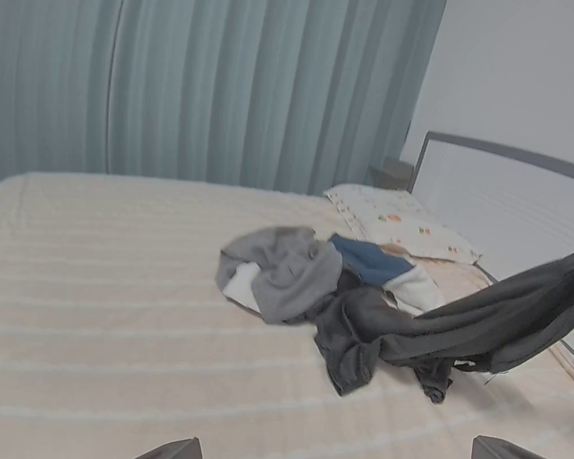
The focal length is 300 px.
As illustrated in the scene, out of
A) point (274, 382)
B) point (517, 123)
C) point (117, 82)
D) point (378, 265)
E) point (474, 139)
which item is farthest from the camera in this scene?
point (117, 82)

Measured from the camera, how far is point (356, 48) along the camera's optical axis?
1.546 m

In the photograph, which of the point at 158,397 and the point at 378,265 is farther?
the point at 378,265

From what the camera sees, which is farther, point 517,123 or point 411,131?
point 411,131

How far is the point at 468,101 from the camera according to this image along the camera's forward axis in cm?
113.4

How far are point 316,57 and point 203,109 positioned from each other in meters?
0.655

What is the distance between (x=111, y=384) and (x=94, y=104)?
1720 millimetres

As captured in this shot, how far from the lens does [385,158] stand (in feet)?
5.923

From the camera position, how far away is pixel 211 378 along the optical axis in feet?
1.193

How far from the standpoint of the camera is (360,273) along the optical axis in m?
0.604

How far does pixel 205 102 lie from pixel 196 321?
4.682 ft

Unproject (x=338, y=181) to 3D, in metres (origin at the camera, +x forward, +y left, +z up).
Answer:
(1.854, -0.315, 0.303)

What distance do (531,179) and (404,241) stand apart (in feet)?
1.486

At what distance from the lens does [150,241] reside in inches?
29.39

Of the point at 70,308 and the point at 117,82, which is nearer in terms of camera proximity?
the point at 70,308

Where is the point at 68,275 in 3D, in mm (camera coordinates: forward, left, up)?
(540, 451, -72)

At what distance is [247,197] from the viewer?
4.169 feet

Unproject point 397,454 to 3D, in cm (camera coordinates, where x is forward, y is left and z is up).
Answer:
(26.9, -12.8, -26.7)

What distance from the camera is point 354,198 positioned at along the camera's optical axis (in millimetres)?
1227

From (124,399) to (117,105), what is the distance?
5.571 feet

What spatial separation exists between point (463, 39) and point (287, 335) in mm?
1612

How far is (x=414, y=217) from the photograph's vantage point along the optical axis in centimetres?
100.3

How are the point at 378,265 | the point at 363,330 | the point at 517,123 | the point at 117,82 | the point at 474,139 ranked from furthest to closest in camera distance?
the point at 117,82 → the point at 474,139 → the point at 517,123 → the point at 378,265 → the point at 363,330
